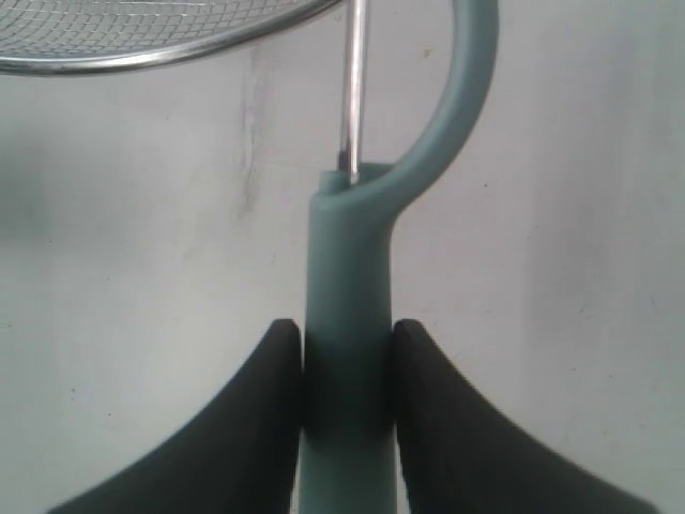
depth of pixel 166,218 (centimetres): 25.3
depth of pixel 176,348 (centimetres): 25.4
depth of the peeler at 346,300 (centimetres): 10.8
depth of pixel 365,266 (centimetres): 10.8
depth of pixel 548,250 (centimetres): 22.2
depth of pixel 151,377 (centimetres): 25.7
